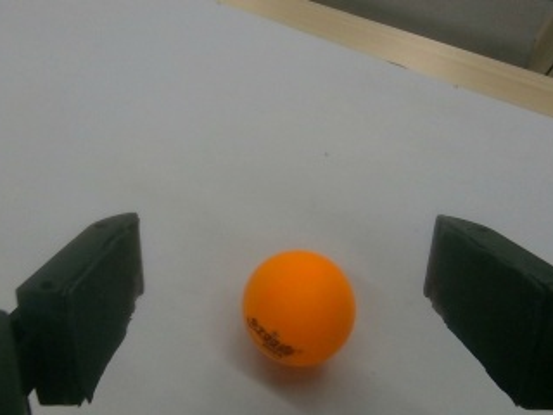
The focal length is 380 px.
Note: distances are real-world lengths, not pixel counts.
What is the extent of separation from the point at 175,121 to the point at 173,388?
149mm

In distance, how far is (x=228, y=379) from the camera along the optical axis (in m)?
0.139

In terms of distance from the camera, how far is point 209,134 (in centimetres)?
21.9

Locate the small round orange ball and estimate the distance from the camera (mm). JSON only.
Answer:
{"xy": [298, 306], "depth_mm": 122}

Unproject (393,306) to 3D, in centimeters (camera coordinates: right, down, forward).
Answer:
(4.9, 4.2, 16.4)

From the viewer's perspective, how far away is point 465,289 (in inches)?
3.39

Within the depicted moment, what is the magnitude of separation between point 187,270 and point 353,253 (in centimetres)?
7.7

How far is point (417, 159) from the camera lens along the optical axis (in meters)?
0.221

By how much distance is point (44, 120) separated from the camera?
0.702 ft

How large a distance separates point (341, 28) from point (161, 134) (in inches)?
8.64

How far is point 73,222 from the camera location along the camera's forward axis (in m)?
0.174

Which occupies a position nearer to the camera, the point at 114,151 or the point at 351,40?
the point at 114,151

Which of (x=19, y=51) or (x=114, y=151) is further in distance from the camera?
(x=19, y=51)

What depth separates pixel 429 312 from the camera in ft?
0.538

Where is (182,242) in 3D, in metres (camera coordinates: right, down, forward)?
(-0.044, 0.017, 0.173)

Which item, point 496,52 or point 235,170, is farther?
point 496,52

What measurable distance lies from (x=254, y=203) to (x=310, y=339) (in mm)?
86

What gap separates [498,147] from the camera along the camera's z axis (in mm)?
233
